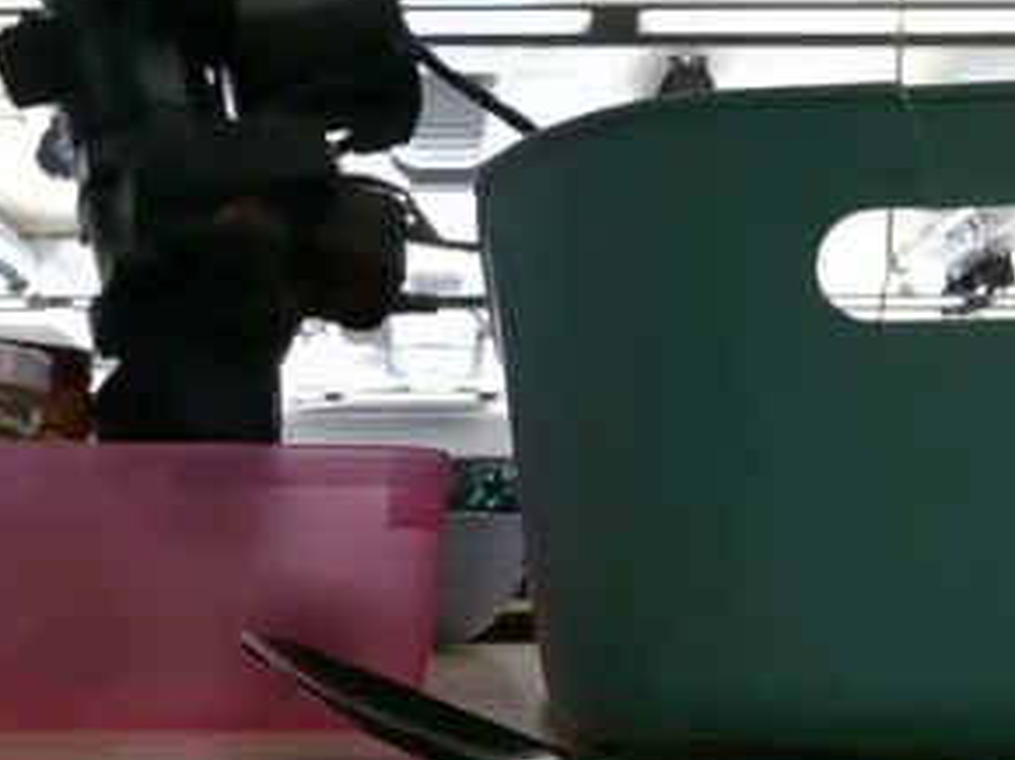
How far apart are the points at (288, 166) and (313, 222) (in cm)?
2.7
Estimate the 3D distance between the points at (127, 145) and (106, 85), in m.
0.10
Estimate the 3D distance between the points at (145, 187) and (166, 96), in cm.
10.9
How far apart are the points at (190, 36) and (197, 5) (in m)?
0.01
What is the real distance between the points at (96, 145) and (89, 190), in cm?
1.8
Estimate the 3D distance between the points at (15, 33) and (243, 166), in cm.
16.1
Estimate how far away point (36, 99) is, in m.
0.44
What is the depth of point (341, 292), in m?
0.43
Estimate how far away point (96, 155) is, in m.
0.39
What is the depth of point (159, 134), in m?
0.31
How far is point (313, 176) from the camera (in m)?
0.32
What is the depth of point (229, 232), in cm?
34.6
